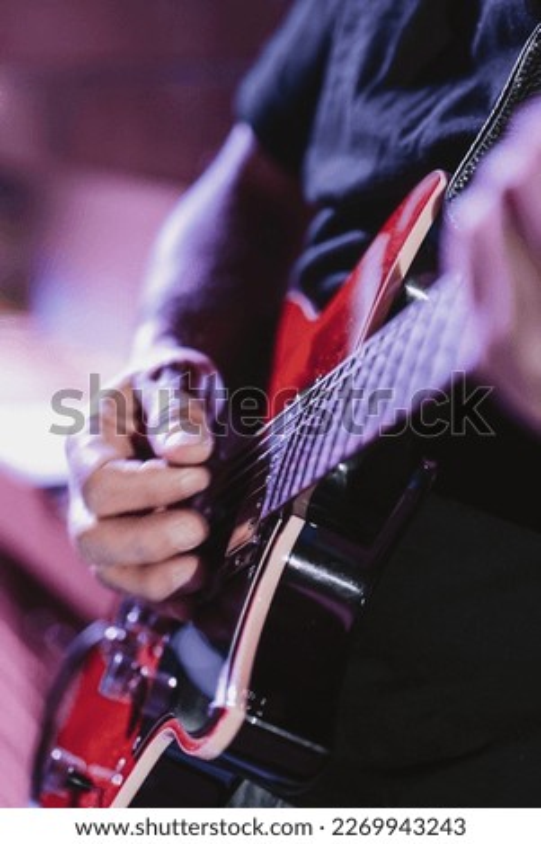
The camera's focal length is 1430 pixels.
The camera sees the red guitar body at a depth of 792 mm.
The camera sees the electric guitar at a depth of 698 mm.
Measured in 3D, the distance from the electric guitar near (277, 553) to the red guitar body near (137, 641) is 135 mm.
